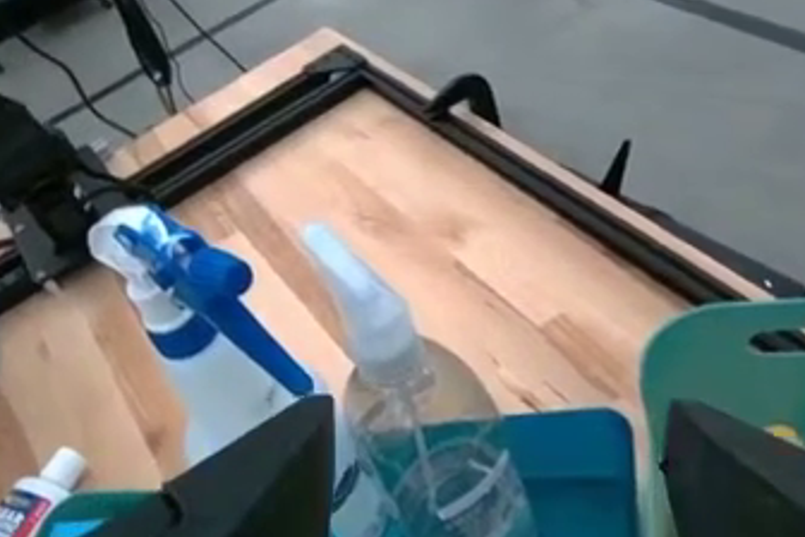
Is the gripper located right or left of the bottle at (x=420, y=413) in the camera view? -> Right.
would the gripper's fingertips end up short of the bottle after going 17 centimetres forward? -> Yes.
